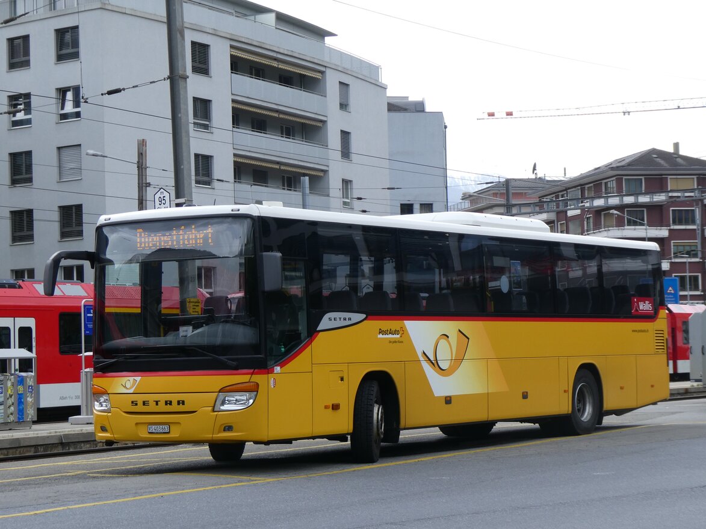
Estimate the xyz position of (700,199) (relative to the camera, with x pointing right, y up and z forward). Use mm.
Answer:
(10444, 1964, 32390)

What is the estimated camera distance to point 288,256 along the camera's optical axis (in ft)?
41.0

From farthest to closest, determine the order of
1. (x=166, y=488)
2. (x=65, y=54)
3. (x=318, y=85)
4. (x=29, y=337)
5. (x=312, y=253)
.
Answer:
(x=318, y=85), (x=65, y=54), (x=29, y=337), (x=312, y=253), (x=166, y=488)

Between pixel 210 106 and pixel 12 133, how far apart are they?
9.21m

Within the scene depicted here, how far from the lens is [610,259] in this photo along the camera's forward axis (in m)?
18.4

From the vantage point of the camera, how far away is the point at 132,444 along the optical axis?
19.0 m

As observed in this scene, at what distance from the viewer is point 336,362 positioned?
12.9 metres

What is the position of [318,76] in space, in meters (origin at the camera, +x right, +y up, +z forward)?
(-1.89, 10.36, 59.28)

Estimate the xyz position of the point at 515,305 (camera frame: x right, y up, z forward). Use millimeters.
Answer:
(2439, -619, 16160)

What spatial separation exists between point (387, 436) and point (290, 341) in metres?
2.22

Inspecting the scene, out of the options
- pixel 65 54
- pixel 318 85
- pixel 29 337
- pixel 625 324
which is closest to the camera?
pixel 625 324

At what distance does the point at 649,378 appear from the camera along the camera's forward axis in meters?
19.2

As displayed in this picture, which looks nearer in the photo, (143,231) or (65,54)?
(143,231)

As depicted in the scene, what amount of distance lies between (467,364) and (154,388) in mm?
4910

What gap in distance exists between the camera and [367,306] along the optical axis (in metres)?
13.4

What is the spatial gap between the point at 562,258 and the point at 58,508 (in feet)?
32.8

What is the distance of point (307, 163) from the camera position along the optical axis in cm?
5765

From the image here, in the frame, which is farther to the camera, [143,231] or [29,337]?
[29,337]

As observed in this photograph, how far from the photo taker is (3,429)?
794 inches

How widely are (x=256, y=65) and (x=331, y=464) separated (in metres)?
45.3

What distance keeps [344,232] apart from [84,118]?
36225mm

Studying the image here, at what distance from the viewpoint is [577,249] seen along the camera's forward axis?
17646mm

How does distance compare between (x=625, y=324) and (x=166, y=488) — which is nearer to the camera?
(x=166, y=488)
